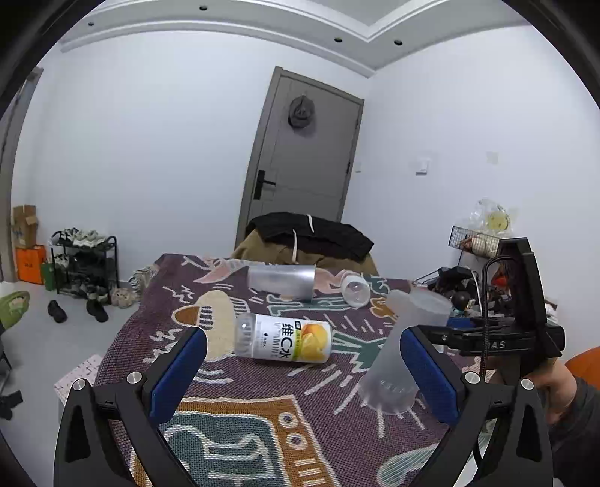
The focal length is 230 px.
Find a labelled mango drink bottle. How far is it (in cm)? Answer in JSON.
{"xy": [261, 335], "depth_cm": 27.8}
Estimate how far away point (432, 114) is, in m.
1.08
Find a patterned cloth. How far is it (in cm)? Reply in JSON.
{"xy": [251, 423], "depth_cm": 19.0}
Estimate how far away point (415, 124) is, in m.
1.23
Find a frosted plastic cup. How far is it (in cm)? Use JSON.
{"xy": [290, 281], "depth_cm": 50.7}
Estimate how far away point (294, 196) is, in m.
1.86
